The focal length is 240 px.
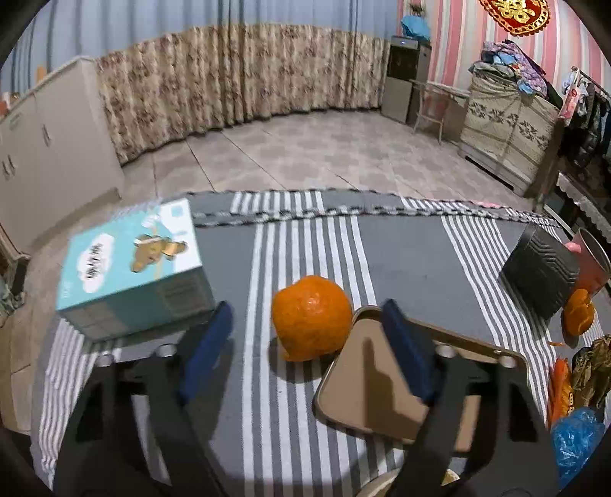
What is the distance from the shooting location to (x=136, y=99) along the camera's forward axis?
3.858 feet

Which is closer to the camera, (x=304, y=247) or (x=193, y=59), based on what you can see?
(x=304, y=247)

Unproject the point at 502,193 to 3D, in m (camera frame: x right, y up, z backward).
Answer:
(1.483, 0.372, -1.287)

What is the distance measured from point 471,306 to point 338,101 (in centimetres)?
260.4

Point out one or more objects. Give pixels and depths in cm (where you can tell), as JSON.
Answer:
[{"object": "opened orange peel", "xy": [579, 315]}, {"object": "teal box", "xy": [130, 268], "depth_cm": 10.7}, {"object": "flat brown phone-like slab", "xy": [367, 390], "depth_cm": 10.8}]

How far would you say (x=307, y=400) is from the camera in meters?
0.106

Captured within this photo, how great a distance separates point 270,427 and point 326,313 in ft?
0.231

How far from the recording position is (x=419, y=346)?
0.073 m

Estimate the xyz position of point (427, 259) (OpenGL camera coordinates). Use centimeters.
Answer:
(10.2, -1.4, -17.8)

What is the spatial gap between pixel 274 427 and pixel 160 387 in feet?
0.245

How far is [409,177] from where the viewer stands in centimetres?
127.6

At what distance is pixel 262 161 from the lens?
1.339 meters

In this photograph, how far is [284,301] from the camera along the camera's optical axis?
0.354ft

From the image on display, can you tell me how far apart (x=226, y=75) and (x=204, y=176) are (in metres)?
0.994

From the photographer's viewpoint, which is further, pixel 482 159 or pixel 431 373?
pixel 482 159

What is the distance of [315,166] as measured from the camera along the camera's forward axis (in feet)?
4.267

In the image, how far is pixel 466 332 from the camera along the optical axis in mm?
131

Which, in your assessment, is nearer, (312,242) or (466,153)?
(312,242)
